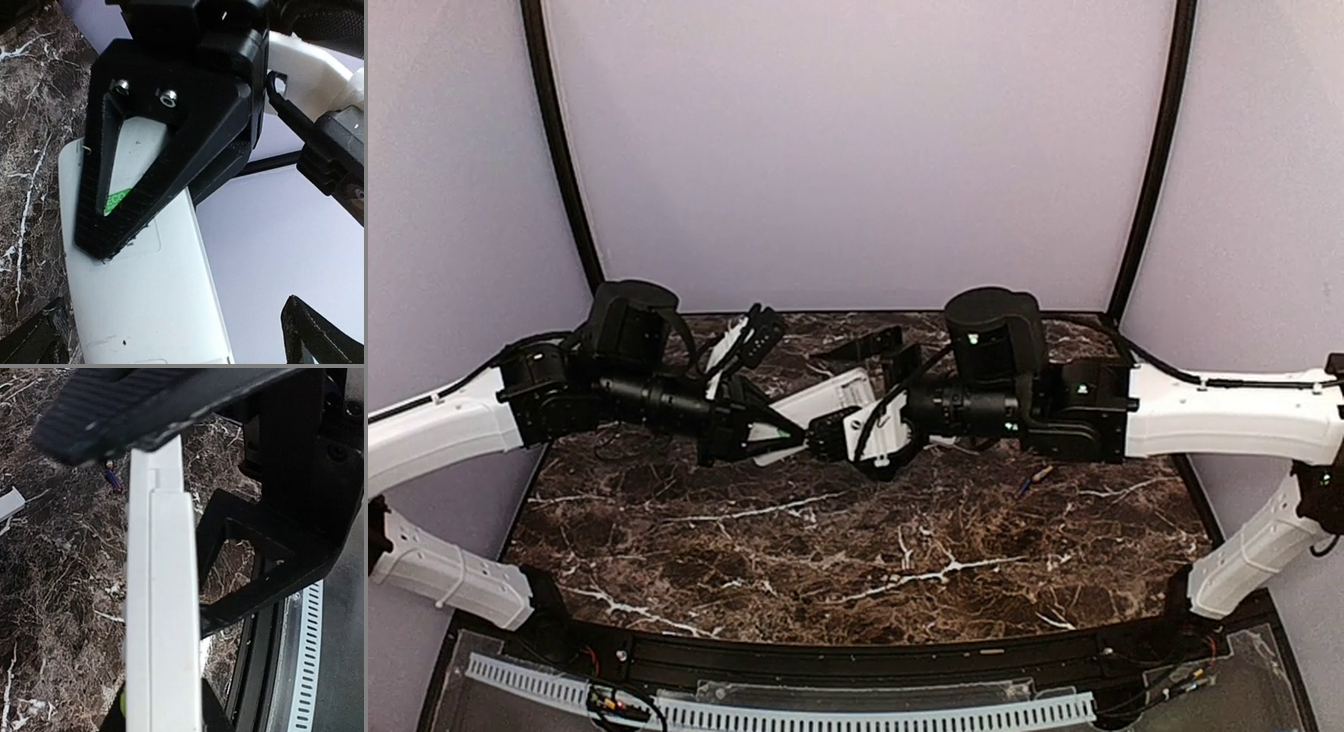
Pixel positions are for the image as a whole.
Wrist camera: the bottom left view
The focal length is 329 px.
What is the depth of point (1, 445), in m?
0.47
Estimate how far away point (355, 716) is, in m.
0.34
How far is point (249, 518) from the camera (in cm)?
14.4
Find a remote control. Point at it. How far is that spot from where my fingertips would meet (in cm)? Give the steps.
Where the fingertips would meet: pixel (166, 693), depth ~ 9.2 cm
Remote control: pixel (162, 604), depth ~ 6.6 cm
Ahead = object depth - fingertip depth = 6.6 - 9.2 = -2.6 cm
Right of the fingertips ~ -0.2 cm
Down from the fingertips ~ -3.7 cm
Straight-line distance = sqrt(ahead**2 + right**2 + down**2) = sqrt((-2.6)**2 + (-0.2)**2 + (-3.7)**2) = 4.5 cm
